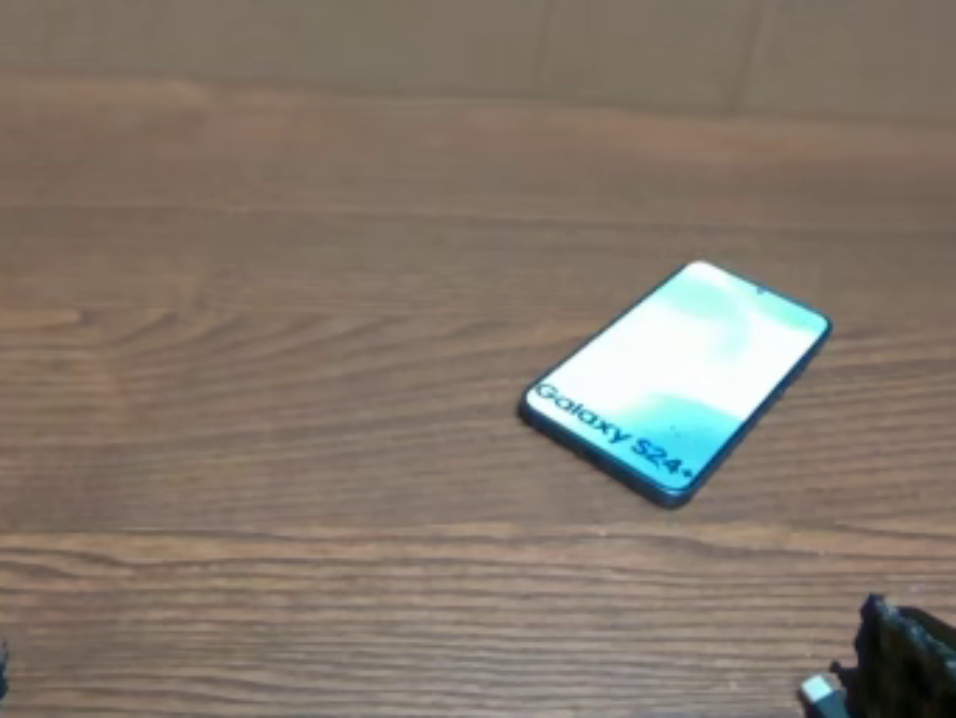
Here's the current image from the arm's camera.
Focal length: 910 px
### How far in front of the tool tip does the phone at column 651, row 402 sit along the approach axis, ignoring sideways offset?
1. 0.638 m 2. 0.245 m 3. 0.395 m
2

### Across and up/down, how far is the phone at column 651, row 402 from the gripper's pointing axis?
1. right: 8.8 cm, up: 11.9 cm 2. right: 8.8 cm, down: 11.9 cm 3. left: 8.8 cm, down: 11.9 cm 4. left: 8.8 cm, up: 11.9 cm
2

